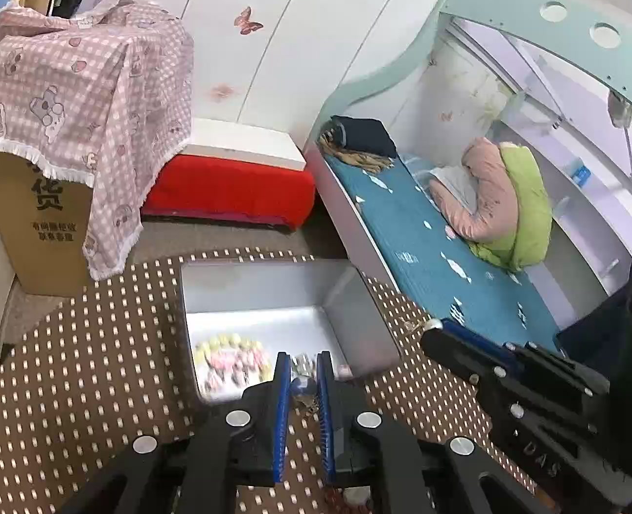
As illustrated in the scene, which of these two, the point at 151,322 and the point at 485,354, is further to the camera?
the point at 151,322

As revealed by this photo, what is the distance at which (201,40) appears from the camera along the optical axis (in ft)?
3.18

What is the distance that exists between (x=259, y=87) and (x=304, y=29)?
353 mm

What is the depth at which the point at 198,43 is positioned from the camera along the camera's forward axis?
0.97m

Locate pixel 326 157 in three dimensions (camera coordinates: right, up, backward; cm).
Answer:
(5.0, 46.4, -136.2)

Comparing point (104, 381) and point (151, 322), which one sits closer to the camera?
point (104, 381)

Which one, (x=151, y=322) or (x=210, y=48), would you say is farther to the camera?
(x=210, y=48)

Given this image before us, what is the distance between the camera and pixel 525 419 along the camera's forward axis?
8.8cm

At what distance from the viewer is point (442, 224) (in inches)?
53.74

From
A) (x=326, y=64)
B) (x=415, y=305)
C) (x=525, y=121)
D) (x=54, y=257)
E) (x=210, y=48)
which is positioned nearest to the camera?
(x=415, y=305)

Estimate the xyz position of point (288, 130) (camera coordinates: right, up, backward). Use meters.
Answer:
(-0.137, 0.649, -1.455)

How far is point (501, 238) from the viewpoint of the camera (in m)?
1.24

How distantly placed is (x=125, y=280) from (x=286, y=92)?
1.34m

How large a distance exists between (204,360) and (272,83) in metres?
1.37

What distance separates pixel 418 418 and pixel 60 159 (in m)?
0.73

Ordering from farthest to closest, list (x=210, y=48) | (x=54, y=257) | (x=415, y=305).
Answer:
(x=210, y=48) → (x=54, y=257) → (x=415, y=305)

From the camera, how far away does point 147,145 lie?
0.71 meters

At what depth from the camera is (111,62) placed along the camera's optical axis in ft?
1.29

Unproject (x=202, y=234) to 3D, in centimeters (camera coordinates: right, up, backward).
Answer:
(-49.7, 10.3, -126.7)

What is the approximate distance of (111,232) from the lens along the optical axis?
54.6 centimetres

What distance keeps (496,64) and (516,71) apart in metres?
0.18

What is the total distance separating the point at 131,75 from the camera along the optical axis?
1.483 feet

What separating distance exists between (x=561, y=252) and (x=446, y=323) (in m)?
1.77
